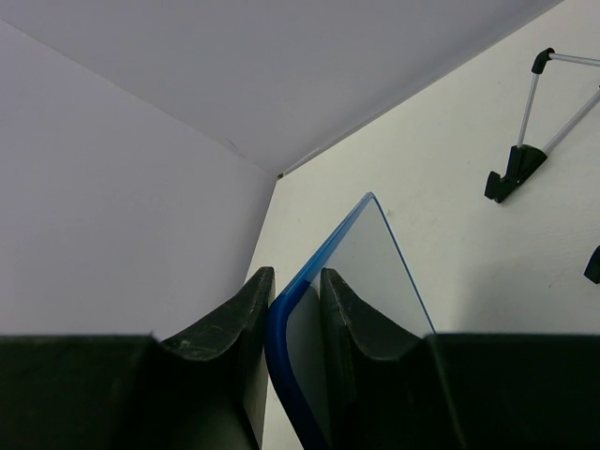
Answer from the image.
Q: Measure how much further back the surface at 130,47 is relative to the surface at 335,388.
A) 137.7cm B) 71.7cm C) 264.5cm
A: B
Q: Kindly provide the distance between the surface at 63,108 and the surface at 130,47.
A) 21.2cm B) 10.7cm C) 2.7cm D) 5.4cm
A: A
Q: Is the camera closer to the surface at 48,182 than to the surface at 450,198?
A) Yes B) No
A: B
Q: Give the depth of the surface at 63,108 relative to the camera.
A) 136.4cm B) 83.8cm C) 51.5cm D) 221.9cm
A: B
